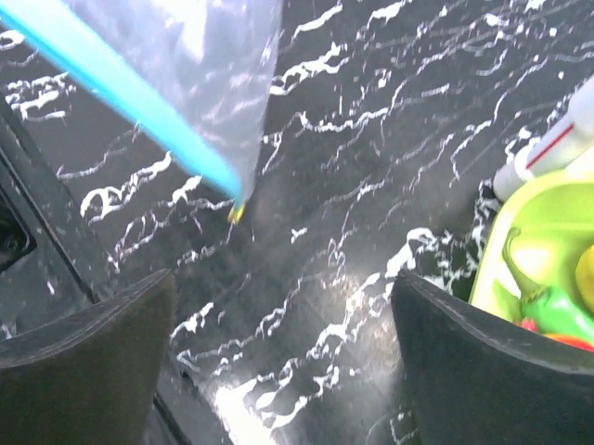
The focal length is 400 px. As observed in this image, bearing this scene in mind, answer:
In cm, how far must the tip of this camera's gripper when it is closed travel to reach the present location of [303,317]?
16.6

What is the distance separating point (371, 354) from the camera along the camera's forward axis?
29.7 cm

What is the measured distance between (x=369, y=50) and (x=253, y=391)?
31.8 cm

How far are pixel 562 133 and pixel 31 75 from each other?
0.451m

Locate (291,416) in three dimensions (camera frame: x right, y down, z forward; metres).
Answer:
(-0.004, 0.139, 0.284)

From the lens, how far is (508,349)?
0.077m

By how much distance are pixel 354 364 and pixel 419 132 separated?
20.4cm

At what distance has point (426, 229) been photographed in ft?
1.072

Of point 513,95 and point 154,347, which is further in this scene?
point 513,95

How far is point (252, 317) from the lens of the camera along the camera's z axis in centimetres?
30.7

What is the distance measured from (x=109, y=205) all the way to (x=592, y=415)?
1.150 feet

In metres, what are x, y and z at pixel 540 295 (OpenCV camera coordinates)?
(0.168, 0.050, 0.279)

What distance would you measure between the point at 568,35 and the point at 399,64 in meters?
0.164

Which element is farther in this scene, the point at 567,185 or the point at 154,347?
the point at 567,185

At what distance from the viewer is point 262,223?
331 mm

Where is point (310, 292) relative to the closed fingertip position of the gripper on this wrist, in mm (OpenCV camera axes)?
(16, 34, 163)

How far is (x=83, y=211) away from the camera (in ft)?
1.109

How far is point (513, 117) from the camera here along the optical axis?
358 millimetres

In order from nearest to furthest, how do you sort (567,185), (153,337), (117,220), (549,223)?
(153,337)
(567,185)
(549,223)
(117,220)

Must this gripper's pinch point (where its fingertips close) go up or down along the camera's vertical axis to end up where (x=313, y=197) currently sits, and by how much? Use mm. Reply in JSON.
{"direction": "up", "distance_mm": 42}

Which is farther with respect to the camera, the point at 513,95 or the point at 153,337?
the point at 513,95

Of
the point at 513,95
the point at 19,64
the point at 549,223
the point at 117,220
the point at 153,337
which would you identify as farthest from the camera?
the point at 19,64

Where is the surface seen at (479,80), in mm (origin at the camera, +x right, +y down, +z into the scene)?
(166, -130, 370)

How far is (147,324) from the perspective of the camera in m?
0.118

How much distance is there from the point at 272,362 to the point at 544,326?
0.627 ft

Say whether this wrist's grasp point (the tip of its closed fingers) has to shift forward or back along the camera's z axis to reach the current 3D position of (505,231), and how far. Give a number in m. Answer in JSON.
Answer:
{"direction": "forward", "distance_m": 0.093}

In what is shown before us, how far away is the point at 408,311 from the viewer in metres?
0.130
